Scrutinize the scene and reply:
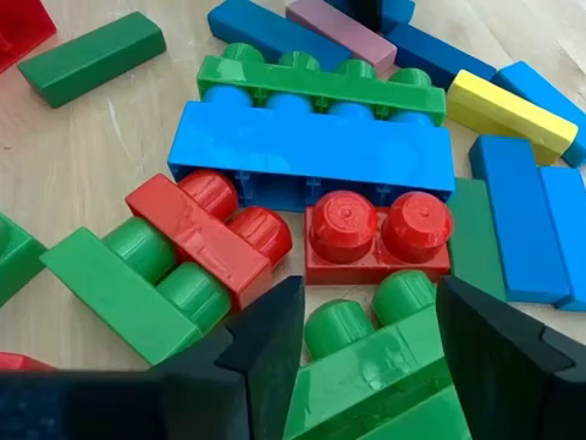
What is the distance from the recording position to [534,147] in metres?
0.209

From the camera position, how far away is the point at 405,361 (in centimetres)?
13.5

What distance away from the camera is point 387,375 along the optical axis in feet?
0.435

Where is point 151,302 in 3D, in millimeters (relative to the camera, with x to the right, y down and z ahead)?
(-50, 29, 147)

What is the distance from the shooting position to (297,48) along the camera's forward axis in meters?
0.240

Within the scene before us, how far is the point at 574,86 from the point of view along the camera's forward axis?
0.250m

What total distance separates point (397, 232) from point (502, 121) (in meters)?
0.110

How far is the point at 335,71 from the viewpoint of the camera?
21.7cm

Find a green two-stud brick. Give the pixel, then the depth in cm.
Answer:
(369, 353), 13.7 cm

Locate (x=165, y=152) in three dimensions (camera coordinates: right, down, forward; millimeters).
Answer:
(-67, -36, 218)

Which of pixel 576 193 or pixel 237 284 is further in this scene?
pixel 576 193

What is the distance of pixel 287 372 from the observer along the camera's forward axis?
8.5cm

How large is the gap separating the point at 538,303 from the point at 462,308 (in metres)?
0.121

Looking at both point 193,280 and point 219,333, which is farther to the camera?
point 193,280

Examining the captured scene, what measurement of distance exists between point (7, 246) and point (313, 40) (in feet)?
0.620

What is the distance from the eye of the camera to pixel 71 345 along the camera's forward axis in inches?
6.63

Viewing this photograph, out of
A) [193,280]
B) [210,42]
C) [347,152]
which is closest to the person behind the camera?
[193,280]

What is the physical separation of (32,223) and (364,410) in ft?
0.559
